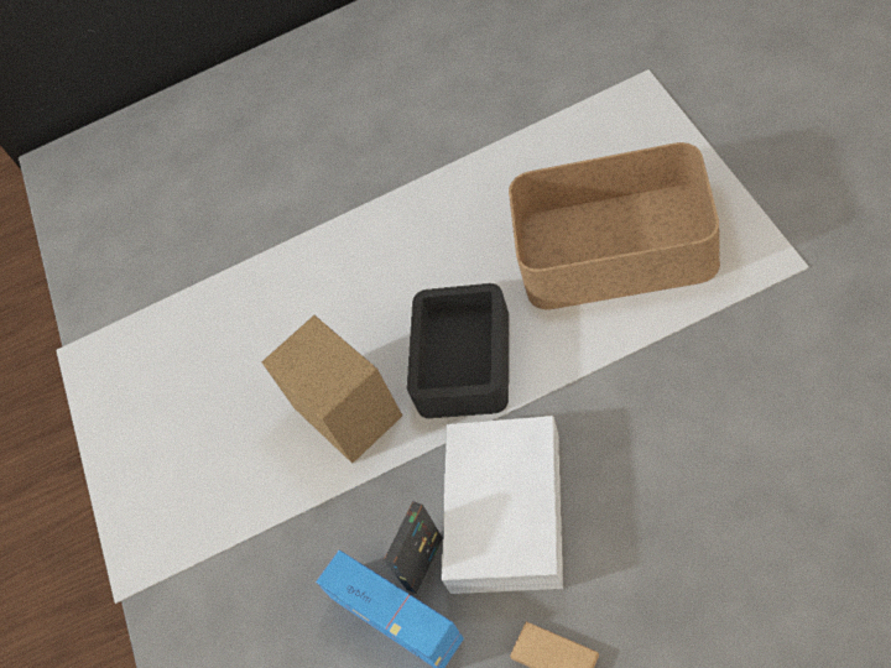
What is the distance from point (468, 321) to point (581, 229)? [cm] 13.6
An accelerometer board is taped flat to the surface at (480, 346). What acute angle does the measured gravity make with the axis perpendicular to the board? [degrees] 0
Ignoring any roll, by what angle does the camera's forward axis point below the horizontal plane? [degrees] 55
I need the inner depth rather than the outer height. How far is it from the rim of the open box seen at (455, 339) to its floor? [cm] 2.6
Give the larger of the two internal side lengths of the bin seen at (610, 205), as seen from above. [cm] 16.3
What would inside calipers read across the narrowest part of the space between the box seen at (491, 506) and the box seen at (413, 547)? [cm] 0.8
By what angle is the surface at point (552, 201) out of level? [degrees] 90
